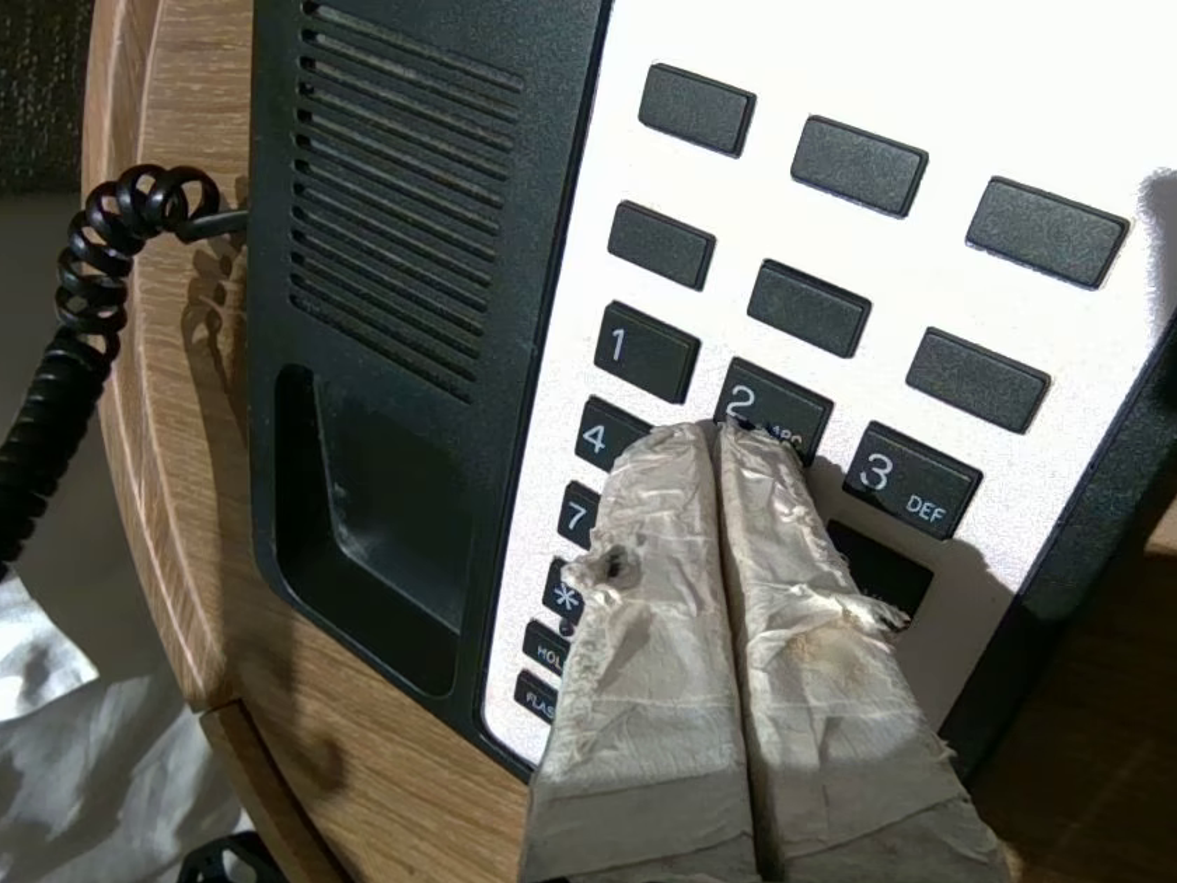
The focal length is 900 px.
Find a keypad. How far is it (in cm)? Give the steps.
Pixel: (768, 404)
Opposite edges: (722, 388), (822, 433)
Apparent size = √((822 − 722)² + (433 − 388)²) = 110 px
Actual size ≈ 1.4 cm
Distance = focal length × actual size / apparent size = 900 × 1.4 / 110 = 11.5 cm
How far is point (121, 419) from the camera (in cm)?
26.5
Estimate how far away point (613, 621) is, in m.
0.09
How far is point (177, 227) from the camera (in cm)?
20.3
